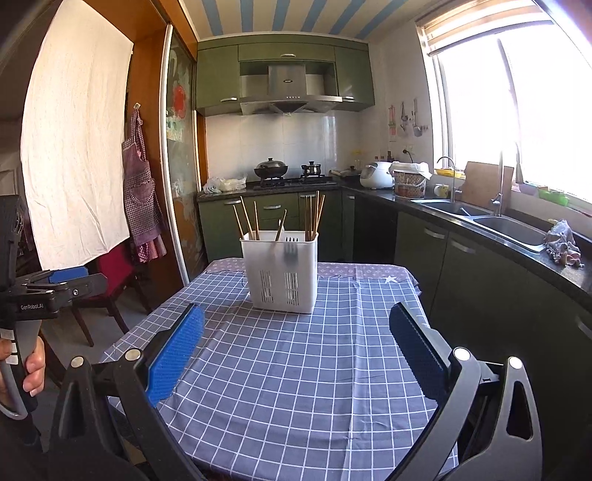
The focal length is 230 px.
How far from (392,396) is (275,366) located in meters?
0.183

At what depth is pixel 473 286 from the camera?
63.5 centimetres

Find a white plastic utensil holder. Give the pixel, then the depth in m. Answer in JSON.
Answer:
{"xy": [282, 272], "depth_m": 0.422}

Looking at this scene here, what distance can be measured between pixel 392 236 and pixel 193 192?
158.3 cm

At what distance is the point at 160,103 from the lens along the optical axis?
3.306ft

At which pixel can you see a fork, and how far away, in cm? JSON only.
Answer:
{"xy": [291, 250], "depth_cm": 40.1}

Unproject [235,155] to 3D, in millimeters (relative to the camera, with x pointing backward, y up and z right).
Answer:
(-2226, 929, -612)

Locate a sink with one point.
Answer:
(507, 228)

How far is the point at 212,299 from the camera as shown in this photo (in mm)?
514

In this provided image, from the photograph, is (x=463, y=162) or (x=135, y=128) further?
(x=463, y=162)

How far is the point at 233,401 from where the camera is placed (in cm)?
25.5

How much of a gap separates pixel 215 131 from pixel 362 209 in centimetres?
170.4

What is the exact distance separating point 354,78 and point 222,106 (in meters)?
1.318

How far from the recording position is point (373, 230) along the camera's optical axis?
4.835 feet

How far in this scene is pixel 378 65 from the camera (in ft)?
5.438

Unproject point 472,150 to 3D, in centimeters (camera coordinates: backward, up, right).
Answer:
(-110.9, 64.8, 123.0)

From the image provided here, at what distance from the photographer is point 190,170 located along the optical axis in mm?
1727

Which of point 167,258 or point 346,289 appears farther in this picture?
point 167,258

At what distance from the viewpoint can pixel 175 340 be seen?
8.0 cm

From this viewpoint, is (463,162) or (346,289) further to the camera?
(463,162)
